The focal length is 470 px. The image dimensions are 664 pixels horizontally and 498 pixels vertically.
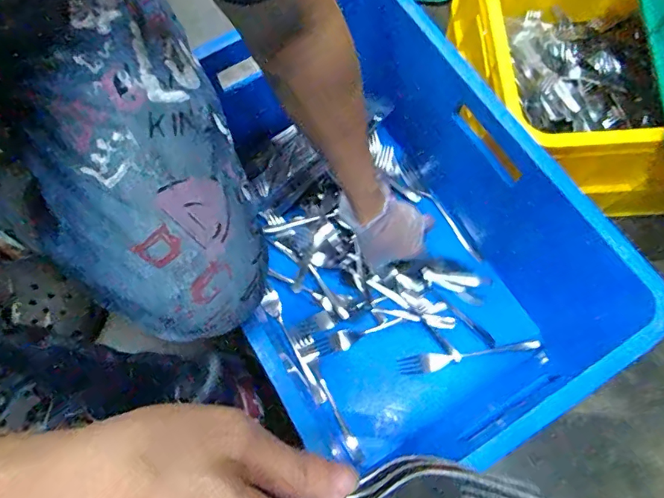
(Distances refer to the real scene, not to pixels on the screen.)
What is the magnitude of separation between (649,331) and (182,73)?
0.476 m

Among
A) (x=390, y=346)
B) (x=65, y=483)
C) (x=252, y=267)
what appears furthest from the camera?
(x=390, y=346)

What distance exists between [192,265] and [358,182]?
8.61 inches

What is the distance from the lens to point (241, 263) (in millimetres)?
348

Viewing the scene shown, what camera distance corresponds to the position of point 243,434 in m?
0.195

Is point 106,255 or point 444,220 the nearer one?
point 106,255

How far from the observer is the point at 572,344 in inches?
24.20

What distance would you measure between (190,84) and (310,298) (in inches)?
15.06

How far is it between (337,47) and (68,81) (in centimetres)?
20.2

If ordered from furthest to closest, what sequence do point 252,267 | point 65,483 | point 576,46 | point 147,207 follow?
point 576,46, point 252,267, point 147,207, point 65,483

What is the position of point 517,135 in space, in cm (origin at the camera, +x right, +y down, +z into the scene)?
(19.6, -11.9, 49.8)

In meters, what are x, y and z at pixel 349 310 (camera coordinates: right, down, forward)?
(0.025, 0.088, 0.677)

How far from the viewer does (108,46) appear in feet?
1.087

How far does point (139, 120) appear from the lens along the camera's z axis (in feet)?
1.079

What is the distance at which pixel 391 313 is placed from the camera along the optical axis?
671 mm

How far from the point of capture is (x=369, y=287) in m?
0.681

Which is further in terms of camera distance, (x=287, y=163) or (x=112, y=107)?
(x=287, y=163)

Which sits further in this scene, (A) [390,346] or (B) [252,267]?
(A) [390,346]

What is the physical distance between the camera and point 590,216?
1.518ft

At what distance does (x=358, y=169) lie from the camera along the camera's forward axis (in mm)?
482

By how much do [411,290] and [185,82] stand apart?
0.430m

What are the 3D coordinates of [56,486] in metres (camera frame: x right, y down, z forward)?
(-0.090, 0.078, 0.156)

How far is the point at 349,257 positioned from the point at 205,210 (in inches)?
14.41
